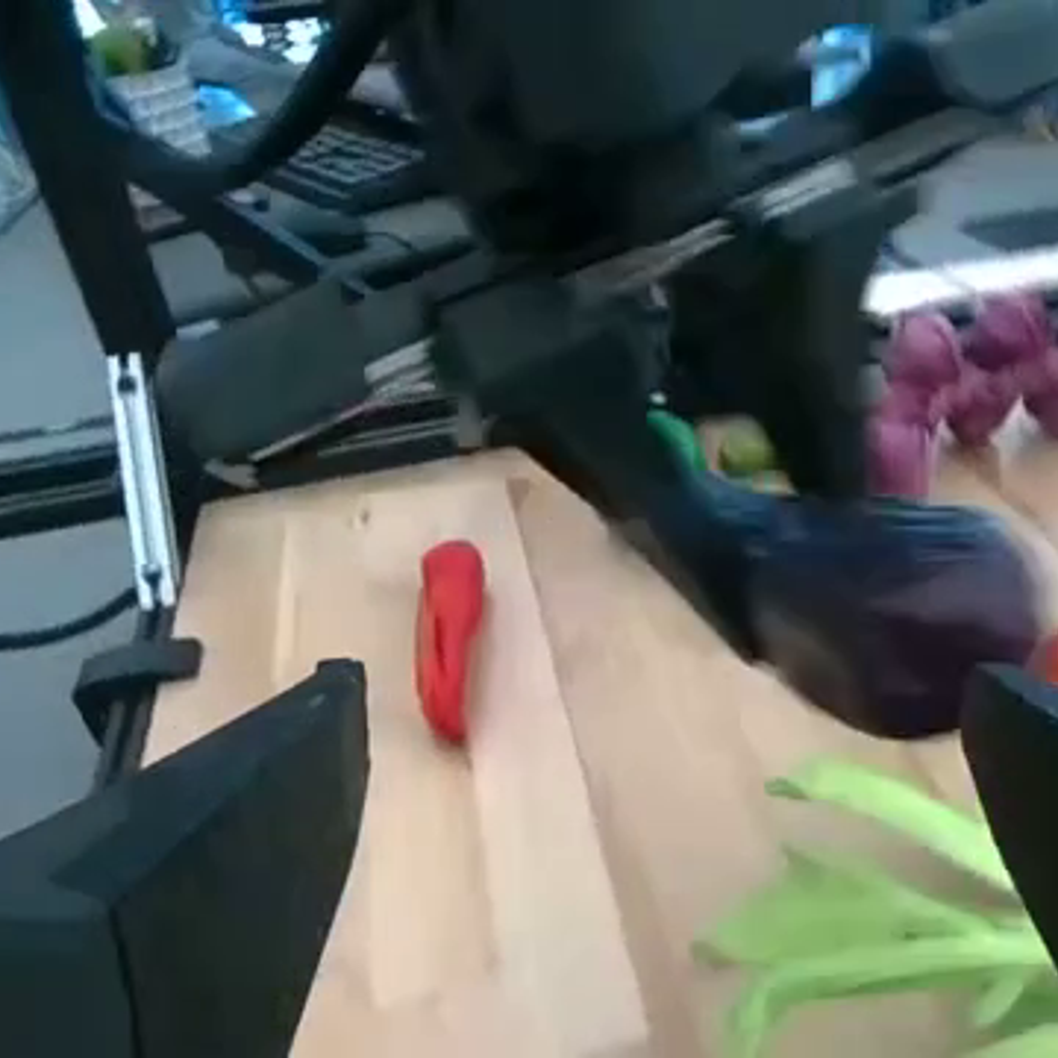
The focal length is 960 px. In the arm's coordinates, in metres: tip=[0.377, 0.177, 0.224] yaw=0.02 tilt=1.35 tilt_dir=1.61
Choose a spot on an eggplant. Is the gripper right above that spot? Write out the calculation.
Eggplant: at (880, 615)
Where the gripper would land: below the image
Error right in the image ≈ 0.033 m
Error up in the image ≈ 0.035 m
Image right, in the arm's axes = (cos(yaw), sin(yaw)) = (cos(0.02), sin(0.02)) = (1.000, 0.020)
Image up, in the arm's axes = (-sin(yaw), cos(yaw)) = (-0.020, 1.000)
Move = error right · image right + error up · image up = 0.033 · (1.000, 0.020) + 0.035 · (-0.020, 1.000) = (0.032, 0.036) m
New position = tip + move = (0.377, 0.177) + (0.032, 0.036) = (0.409, 0.213) m
Length of the move = √(0.032² + 0.036²) = 0.048 m
Lined up (within 0.02 m)? 0.048 ≥ 0.02, so no
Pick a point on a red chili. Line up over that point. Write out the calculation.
Red chili: at (445, 636)
Where the gripper would land: below the image
Error right in the image ≈ -0.100 m
Error up in the image ≈ 0.269 m
Image right, in the arm's axes = (cos(yaw), sin(yaw)) = (cos(0.02), sin(0.02)) = (1.000, 0.020)
Image up, in the arm's axes = (-sin(yaw), cos(yaw)) = (-0.020, 1.000)
Move = error right · image right + error up · image up = -0.100 · (1.000, 0.020) + 0.269 · (-0.020, 1.000) = (-0.105, 0.267) m
New position = tip + move = (0.377, 0.177) + (-0.105, 0.267) = (0.272, 0.444) m
Length of the move = √((-0.105)² + 0.267²) = 0.287 m
Lined up to begin with (within 0.02 m)? 0.287 ≥ 0.02, so no
